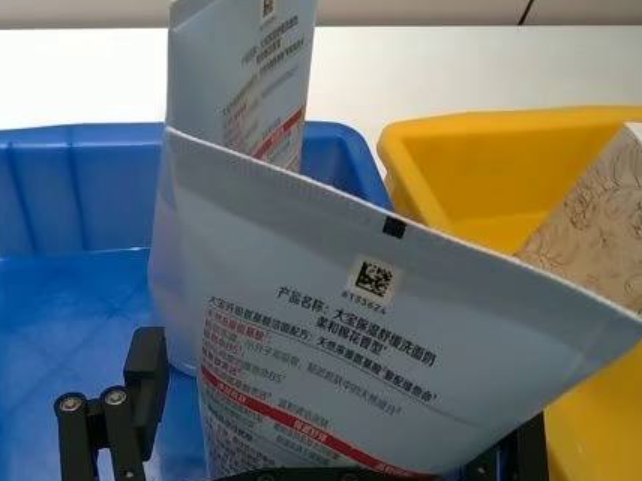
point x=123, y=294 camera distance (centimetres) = 26.3
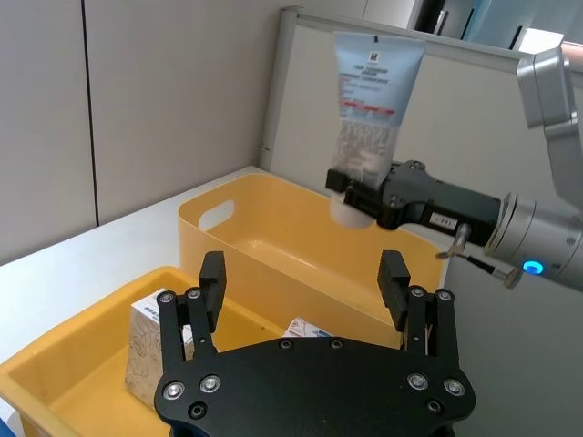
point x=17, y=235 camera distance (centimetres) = 41.6
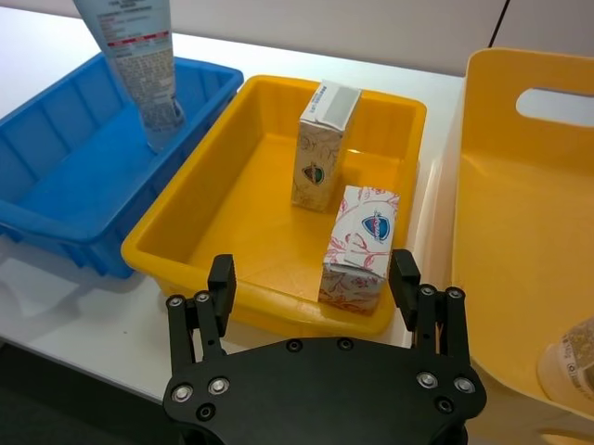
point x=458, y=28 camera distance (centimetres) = 44.1
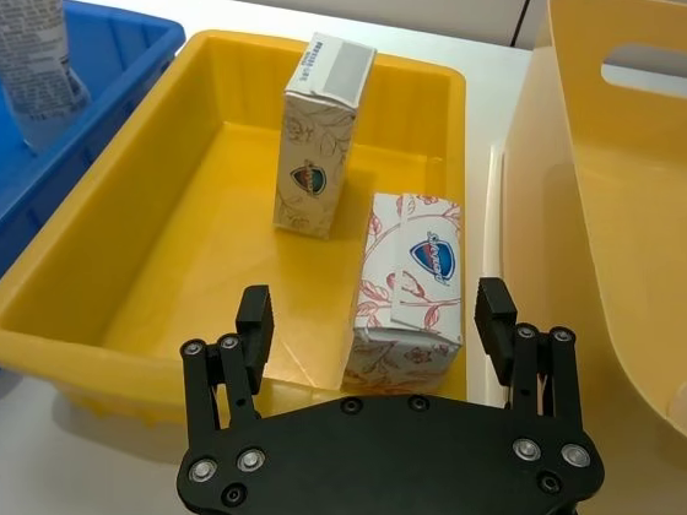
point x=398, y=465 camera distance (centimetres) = 10.6
